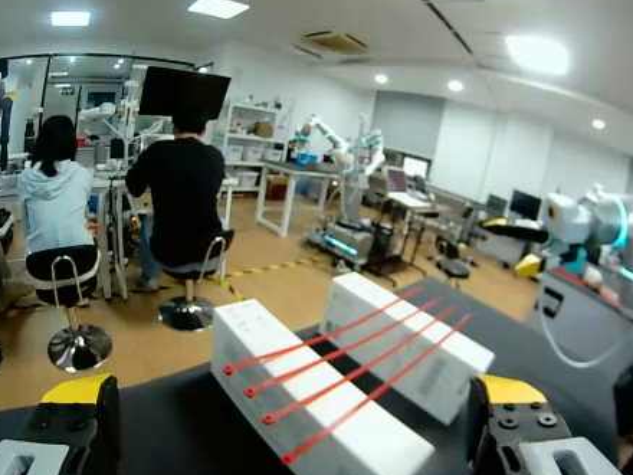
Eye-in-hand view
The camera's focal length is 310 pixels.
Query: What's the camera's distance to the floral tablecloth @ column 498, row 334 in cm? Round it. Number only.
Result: not in this picture
Query: From the camera's viewpoint, is pixel column 271, row 33 closer in than pixel column 498, row 356?
Result: no
